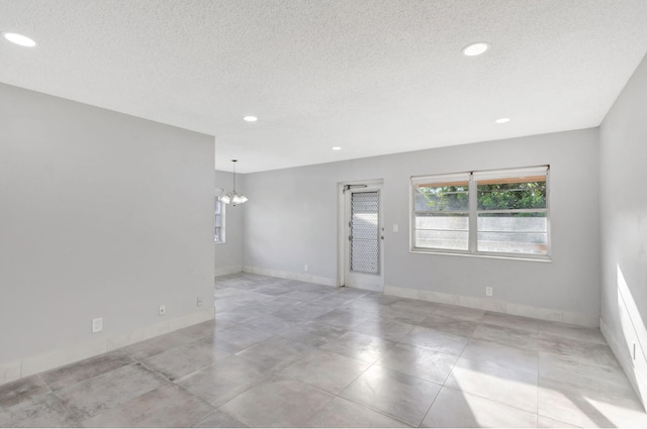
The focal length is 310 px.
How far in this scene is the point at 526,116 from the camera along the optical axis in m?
3.48

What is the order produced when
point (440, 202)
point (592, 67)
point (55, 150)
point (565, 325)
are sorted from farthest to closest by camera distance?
point (440, 202), point (565, 325), point (55, 150), point (592, 67)

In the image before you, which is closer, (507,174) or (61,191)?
(61,191)

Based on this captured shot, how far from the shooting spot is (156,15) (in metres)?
1.78

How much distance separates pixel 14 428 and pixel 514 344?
436 cm

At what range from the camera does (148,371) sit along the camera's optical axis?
283 cm

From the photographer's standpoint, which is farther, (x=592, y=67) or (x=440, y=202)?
(x=440, y=202)

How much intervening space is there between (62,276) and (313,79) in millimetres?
2988

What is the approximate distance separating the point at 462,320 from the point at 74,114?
16.7ft

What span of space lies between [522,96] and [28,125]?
14.9ft

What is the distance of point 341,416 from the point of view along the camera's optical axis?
2.18 m

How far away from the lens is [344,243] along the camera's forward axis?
20.8 feet

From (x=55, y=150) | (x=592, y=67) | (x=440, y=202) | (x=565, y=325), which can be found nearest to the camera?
(x=592, y=67)

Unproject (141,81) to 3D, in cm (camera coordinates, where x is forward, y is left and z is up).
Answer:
(263, 155, 113)

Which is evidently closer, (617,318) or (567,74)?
(567,74)

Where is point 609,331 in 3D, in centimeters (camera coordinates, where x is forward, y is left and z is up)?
(338, -312, -128)

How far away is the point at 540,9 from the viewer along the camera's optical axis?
5.65ft

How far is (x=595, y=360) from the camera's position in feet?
9.84

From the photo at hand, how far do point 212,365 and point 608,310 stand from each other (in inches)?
168

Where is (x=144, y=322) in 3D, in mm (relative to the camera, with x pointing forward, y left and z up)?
(3584, 2076, -1251)

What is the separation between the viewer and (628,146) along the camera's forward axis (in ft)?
8.71

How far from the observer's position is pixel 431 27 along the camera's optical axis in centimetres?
189

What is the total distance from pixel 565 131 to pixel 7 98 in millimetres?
6072
